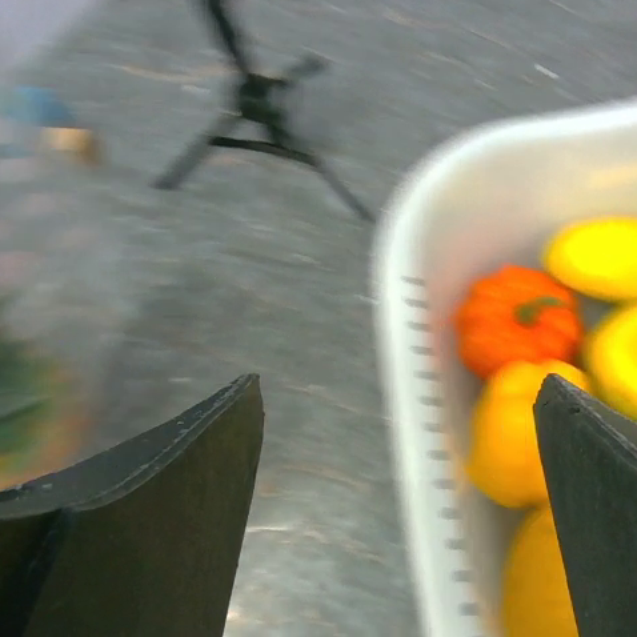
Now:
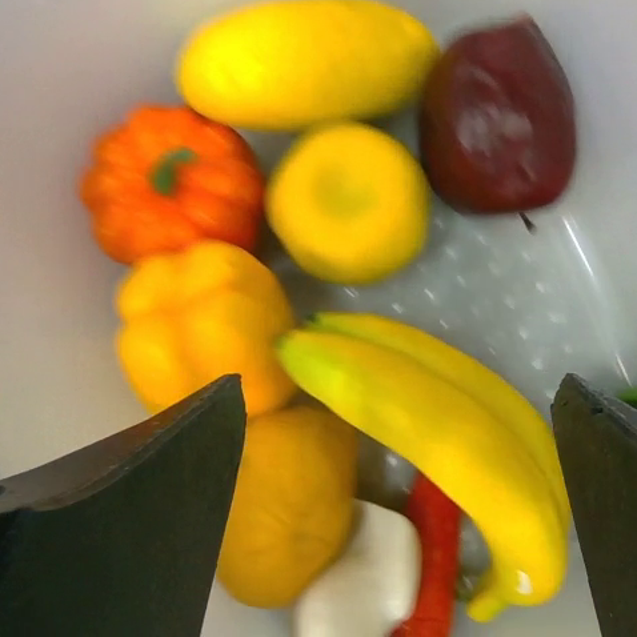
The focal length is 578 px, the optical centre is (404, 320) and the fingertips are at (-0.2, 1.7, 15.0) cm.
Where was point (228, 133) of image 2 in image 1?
[570, 294]
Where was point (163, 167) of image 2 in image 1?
[525, 306]
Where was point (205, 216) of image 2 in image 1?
[551, 345]
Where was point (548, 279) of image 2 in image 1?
out of view
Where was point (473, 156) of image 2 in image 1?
out of view
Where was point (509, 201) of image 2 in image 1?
out of view
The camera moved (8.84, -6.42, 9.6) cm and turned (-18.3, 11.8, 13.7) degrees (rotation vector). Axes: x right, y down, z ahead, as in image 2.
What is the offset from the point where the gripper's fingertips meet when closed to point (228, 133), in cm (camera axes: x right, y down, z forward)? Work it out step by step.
Match in image 1: (570, 294)
Lens distortion: small
Corrected for the turn = (570, 294) rotated by (18.3, -11.8, -13.7) degrees = (421, 78)
Disparity in x = 421 - 228 = 193 px
Pixels from centre = 421 - 404 = 17 px
Depth = (focal length * move right - pixels from centre * move ahead) / disparity = (578 * 8.84 - 17 * 9.6) / 193 = (5109.52 - 163.2) / 193 = 4946.32 / 193 = 25.6 cm
Right of the camera = (x - centre x) * depth / focal length = (228 - 404) * 25.6 / 578 = -7.8 cm
Down from the camera = (y - centre y) * depth / focal length = (133 - 320) * 25.6 / 578 = -8.3 cm
Offset = (right, down, depth) - fingertips = (-7.8, -8.3, 25.6) - (-0.2, 1.7, 15.0) = (-7.6, -10.0, 10.6) cm
Would closing now pinch that exact spot? no
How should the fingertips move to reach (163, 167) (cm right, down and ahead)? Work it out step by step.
Match in image 1: (525, 306)
Lens distortion: small
Corrected for the turn = (525, 306) rotated by (18.3, -11.8, -13.7) degrees = (378, 101)
Disparity in x = 378 - 163 = 215 px
Pixels from centre = 378 - 404 = -26 px
Depth = (focal length * move right - pixels from centre * move ahead) / disparity = (578 * 8.84 - (-26) * 9.6) / 215 = (5109.52 - (-249.6)) / 215 = 5359.12 / 215 = 24.9 cm
Right of the camera ~ -10.5 cm
Down from the camera ~ -6.7 cm
Offset = (right, down, depth) - fingertips = (-10.5, -6.7, 24.9) - (-0.2, 1.7, 15.0) = (-10.3, -8.4, 9.9) cm
Would closing now pinch that exact spot? no
